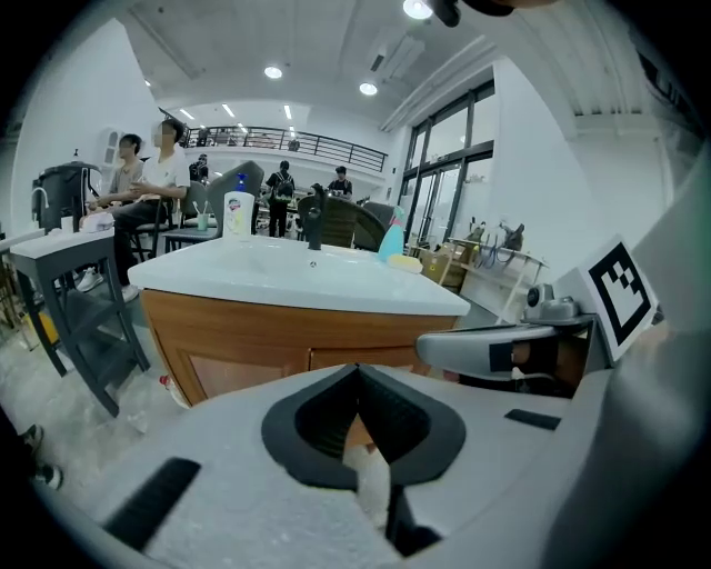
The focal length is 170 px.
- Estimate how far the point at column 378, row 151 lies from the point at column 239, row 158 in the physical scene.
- Roughly 459.6 cm.
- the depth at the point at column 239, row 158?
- Somewhere near 391.8 cm.
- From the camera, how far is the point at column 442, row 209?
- I'd say 334.1 cm.
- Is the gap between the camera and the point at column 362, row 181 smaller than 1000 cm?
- yes
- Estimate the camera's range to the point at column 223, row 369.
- Its depth is about 22.4 cm.
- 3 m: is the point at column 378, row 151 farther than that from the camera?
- yes
